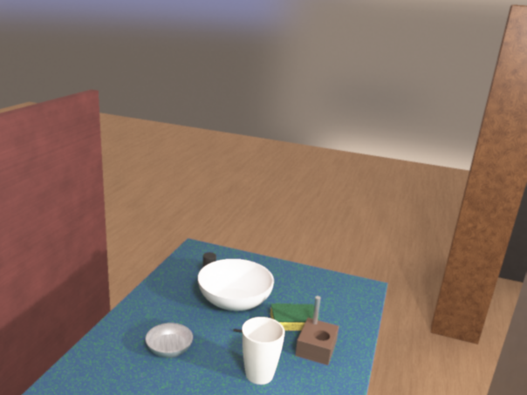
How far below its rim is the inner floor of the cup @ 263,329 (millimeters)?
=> 87 millimetres
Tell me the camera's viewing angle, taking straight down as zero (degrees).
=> 68 degrees
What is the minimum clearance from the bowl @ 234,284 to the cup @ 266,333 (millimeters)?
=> 112 millimetres
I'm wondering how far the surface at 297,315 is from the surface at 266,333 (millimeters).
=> 134 millimetres
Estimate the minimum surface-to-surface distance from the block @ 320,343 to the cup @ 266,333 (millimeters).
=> 54 millimetres
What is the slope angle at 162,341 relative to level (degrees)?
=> 0 degrees
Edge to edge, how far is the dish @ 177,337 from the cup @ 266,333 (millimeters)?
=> 102 millimetres
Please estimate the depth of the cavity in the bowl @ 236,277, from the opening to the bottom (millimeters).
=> 50 millimetres
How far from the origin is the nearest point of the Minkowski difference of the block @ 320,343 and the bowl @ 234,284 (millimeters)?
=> 92 millimetres
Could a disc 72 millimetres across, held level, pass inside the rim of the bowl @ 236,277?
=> yes
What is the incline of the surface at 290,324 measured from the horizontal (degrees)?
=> 87 degrees
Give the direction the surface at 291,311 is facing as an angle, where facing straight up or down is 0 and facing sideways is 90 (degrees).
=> 0 degrees
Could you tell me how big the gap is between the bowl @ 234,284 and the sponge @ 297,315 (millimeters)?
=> 14 millimetres
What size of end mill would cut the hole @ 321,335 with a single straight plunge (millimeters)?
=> 30 millimetres
